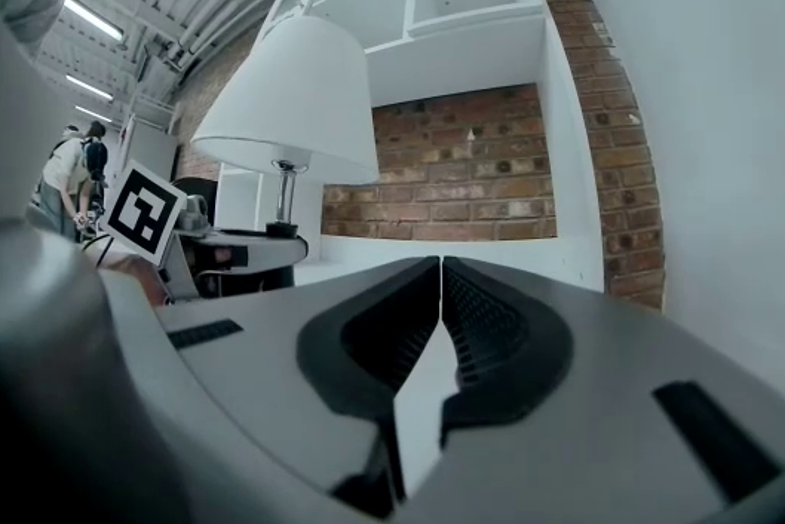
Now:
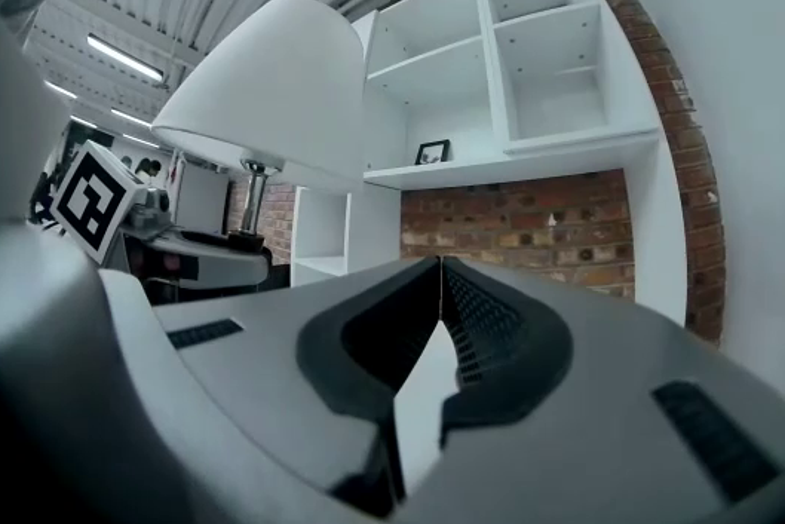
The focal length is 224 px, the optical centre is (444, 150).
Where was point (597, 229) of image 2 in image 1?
[514, 142]
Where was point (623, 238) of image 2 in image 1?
[540, 151]
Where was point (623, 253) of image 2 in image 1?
[541, 165]
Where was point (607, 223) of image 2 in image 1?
[524, 137]
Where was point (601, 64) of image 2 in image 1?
[518, 0]
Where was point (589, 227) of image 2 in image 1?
[506, 141]
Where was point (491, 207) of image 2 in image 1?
[416, 126]
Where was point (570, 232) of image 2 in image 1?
[488, 145]
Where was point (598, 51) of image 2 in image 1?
out of view
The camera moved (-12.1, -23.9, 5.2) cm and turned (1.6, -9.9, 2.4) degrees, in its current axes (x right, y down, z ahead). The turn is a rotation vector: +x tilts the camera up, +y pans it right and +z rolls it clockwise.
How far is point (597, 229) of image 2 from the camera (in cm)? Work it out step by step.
Match in image 1: (514, 142)
Lens distortion: too large to triangulate
Estimated depth ≈ 54.5 cm
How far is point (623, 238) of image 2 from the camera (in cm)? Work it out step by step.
Match in image 1: (540, 151)
Lens distortion: too large to triangulate
Estimated depth ≈ 50.4 cm
